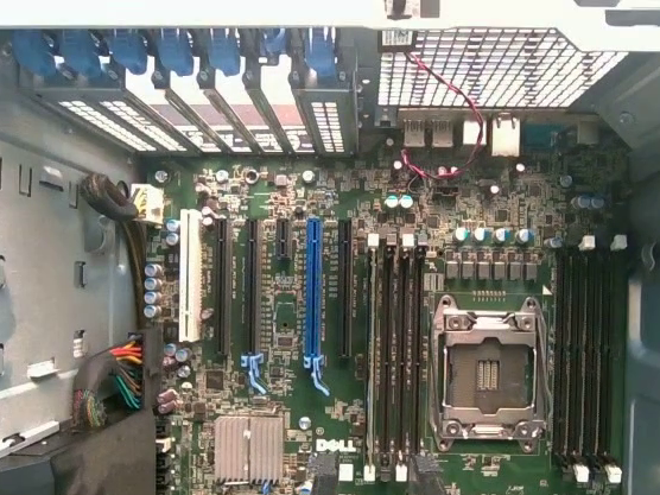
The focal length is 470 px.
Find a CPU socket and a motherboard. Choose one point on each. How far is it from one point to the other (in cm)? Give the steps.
CPU socket: at (489, 391), depth ≈ 30.9 cm
Motherboard: at (452, 362), depth ≈ 30.9 cm
Difference across the image ≈ 3.1 cm
Depth difference = 30.9 − 30.9 = 0.0 cm
Straight-line distance = √(difference across the image² + depth difference²) = √(3.1² + 0.0²) = 3.1 cm
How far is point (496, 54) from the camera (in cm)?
20.8
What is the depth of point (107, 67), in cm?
20.4
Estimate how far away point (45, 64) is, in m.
0.200
